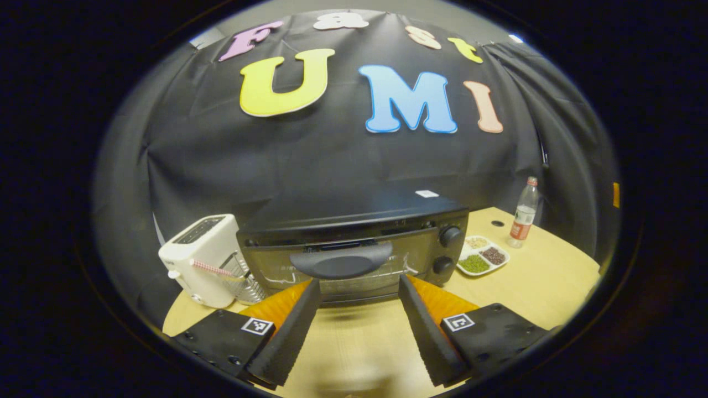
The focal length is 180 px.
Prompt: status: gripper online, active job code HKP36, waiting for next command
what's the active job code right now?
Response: the active job code is HKP36.

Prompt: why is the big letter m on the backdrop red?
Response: the m isn't red, it's blue.

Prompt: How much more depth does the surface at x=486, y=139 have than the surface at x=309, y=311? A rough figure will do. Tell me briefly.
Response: About 471 mm.

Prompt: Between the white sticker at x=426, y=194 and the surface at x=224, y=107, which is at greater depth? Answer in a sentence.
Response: I think the surface at x=224, y=107.

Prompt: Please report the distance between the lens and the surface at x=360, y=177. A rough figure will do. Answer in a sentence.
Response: The surface at x=360, y=177 sits about 562 mm away.

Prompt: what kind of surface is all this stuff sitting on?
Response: a light wooden table

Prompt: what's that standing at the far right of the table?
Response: a plastic bottle

